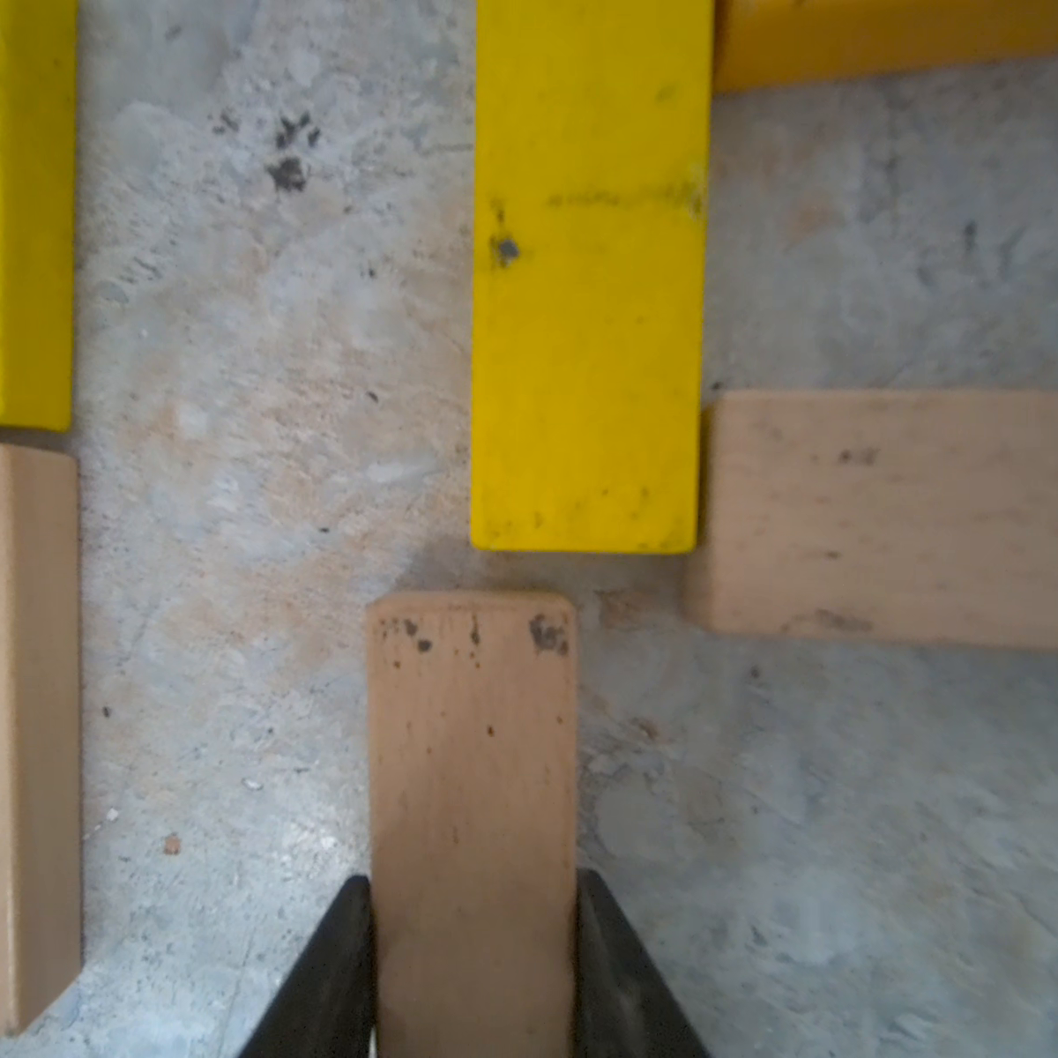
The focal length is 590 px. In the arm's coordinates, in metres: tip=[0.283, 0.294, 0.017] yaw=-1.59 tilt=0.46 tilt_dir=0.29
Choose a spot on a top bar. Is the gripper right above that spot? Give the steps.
Top bar: pixel (1018, 36)
Spot straight below the gripper: (468, 899)
Gap right in the image ≈ 0.072 m
Gap up in the image ≈ 0.115 m
Image right, in the arm's axes = (cos(yaw), sin(yaw)) = (cos(-1.59), sin(-1.59)) = (-0.019, -1.000)
Image up, in the arm's axes = (-sin(yaw), cos(yaw)) = (1.000, -0.019)
Move = gap right × image right + gap up × image up = 0.072 × (-0.019, -1.000) + 0.115 × (1.000, -0.019) = (0.114, -0.074) m
Target = tip + move = (0.283, 0.294) + (0.114, -0.074) = (0.397, 0.220) m
Distance to move = √(0.114² + (-0.074)²) = 0.136 m
Lined up (within 0.02 m)? 0.136 ≥ 0.02, so no
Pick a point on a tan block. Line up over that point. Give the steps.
Tan block: pixel (468, 733)
Spot straight below the gripper: (468, 899)
Gap right in the image ≈ 0.001 m
Gap up in the image ≈ 0.029 m
Image right, in the arm's axes = (cos(yaw), sin(yaw)) = (cos(-1.59), sin(-1.59)) = (-0.019, -1.000)
Image up, in the arm's axes = (-sin(yaw), cos(yaw)) = (1.000, -0.019)
Move = gap right × image right + gap up × image up = 0.001 × (-0.019, -1.000) + 0.029 × (1.000, -0.019) = (0.029, -0.002) m
Target = tip + move = (0.283, 0.294) + (0.029, -0.002) = (0.312, 0.292) m
Distance to move = √(0.029² + (-0.002)²) = 0.029 m
Lined up to begin with (within 0.02 m)? 0.029 ≥ 0.02, so no
